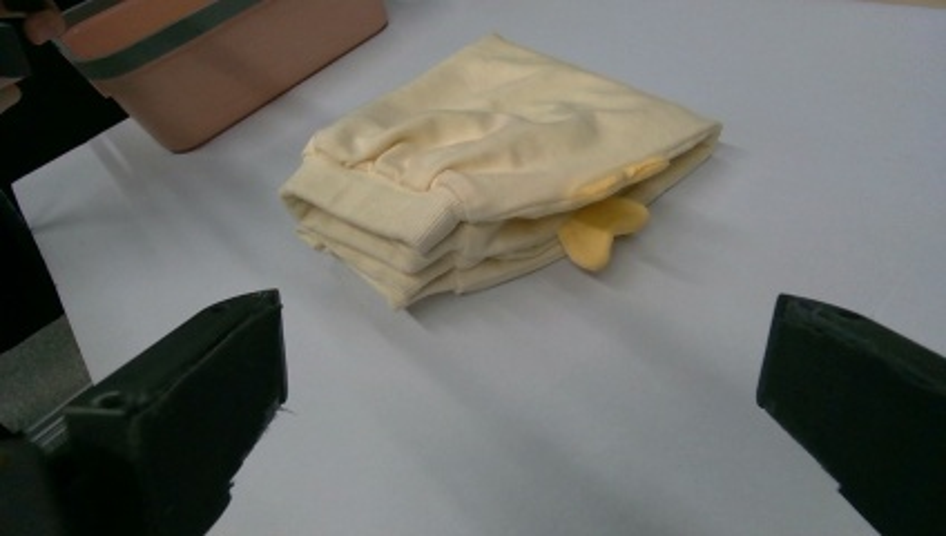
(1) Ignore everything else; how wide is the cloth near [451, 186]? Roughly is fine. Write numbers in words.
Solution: One hundred eighty-four millimetres.
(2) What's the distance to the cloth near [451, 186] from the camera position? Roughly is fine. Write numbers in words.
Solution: Two hundred one millimetres.
